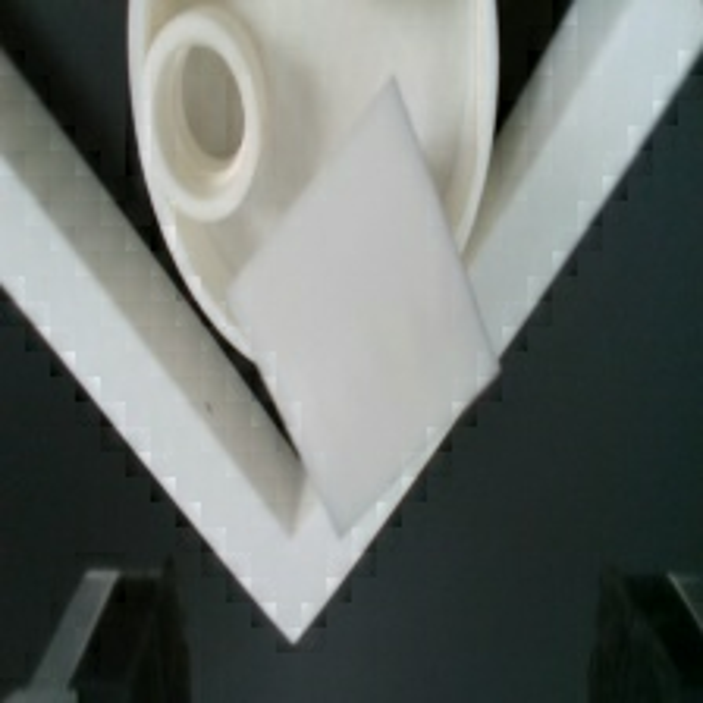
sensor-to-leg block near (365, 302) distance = 8.8 centimetres
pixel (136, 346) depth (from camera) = 15.5 centimetres
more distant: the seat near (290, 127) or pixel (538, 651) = Pixel (538, 651)
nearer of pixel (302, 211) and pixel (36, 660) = Pixel (302, 211)
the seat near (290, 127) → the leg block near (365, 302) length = 8.5 centimetres
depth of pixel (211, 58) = 15.7 centimetres
